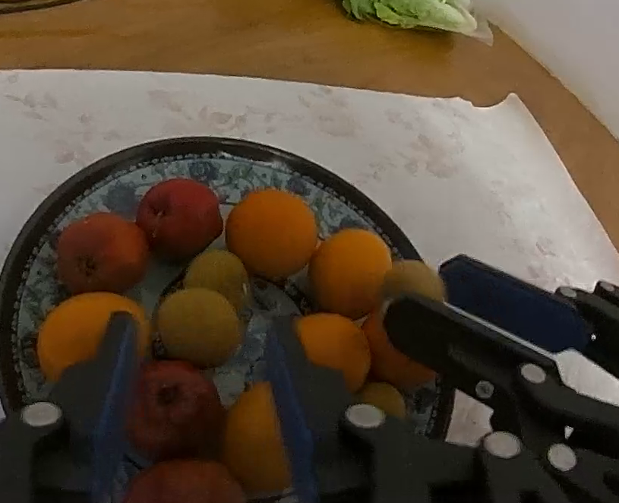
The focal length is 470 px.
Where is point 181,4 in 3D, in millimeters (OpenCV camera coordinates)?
(-92, -190, 314)

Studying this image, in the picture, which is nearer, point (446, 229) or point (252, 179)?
point (252, 179)

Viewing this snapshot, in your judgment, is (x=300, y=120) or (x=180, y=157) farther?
(x=300, y=120)

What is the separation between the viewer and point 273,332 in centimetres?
11.3

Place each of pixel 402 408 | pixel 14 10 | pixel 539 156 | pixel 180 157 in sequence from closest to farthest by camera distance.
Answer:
1. pixel 402 408
2. pixel 180 157
3. pixel 14 10
4. pixel 539 156

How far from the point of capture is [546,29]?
54.2 centimetres

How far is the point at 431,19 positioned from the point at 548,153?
17.9 cm

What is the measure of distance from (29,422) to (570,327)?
15.1 centimetres

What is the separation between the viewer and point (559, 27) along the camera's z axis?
0.53 m

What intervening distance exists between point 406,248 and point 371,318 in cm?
5.3

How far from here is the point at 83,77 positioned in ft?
0.76

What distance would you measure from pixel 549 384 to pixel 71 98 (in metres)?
0.25

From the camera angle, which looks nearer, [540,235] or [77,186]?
[77,186]

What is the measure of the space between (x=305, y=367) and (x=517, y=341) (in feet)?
0.20

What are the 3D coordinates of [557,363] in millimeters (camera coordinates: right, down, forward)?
(70, 31, 114)

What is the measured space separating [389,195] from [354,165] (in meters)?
0.03

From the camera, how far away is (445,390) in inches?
6.99

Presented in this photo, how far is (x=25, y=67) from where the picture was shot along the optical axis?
0.22 metres

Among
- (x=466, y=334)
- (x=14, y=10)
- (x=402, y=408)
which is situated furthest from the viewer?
(x=14, y=10)

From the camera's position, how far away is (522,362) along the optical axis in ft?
0.38

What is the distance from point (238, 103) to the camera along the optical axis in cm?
26.1

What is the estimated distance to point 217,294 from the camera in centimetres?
15.1

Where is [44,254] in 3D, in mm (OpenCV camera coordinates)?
(-93, 3, 146)
